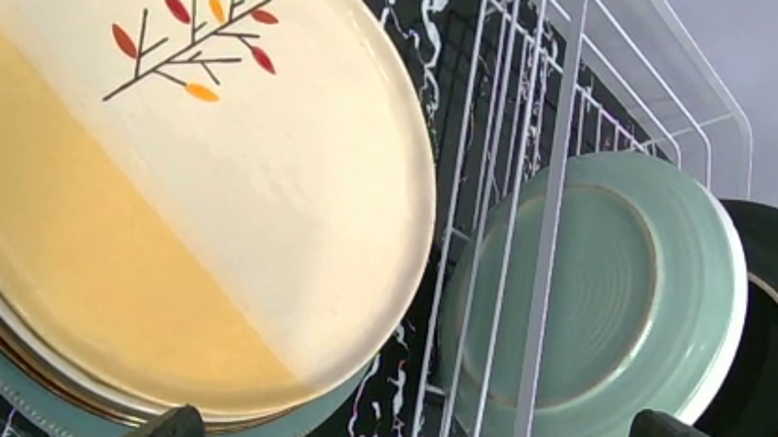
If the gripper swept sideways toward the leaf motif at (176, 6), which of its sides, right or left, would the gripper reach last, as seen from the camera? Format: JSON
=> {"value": "left"}
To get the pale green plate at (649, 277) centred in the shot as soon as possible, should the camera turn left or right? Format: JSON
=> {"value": "right"}
